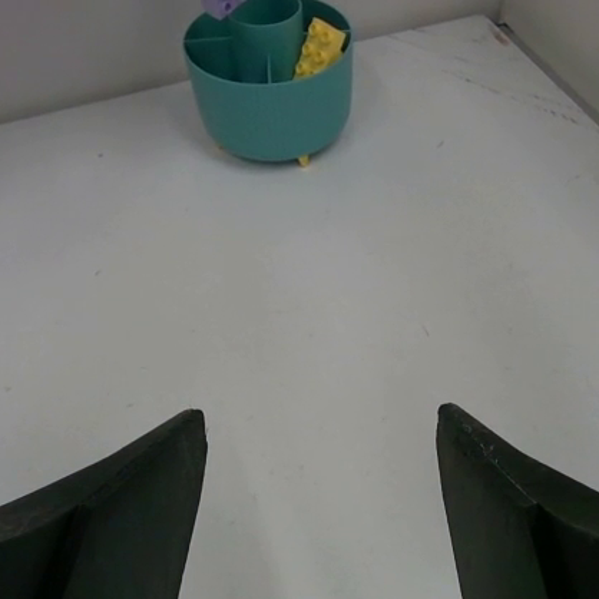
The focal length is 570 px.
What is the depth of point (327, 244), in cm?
48.5
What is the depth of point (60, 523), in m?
0.076
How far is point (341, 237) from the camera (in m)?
0.489
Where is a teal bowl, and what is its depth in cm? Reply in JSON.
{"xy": [278, 121], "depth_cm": 48.3}
